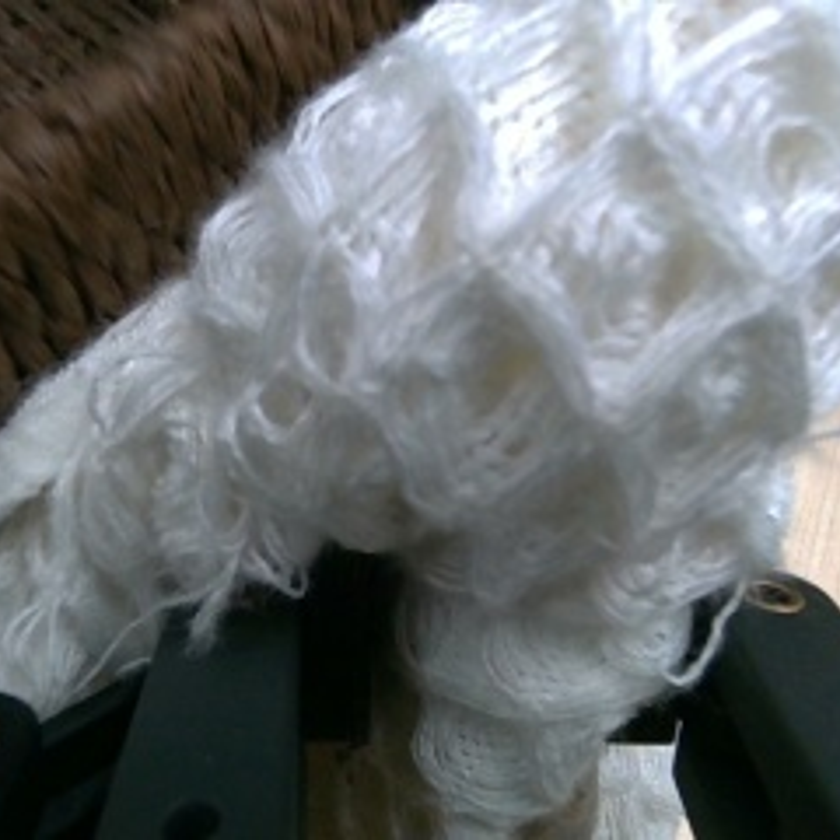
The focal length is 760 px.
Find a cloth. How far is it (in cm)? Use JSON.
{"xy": [519, 348], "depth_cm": 5.5}
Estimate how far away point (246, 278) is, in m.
0.06
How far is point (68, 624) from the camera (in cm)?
8.2
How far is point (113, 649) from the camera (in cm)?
8.2
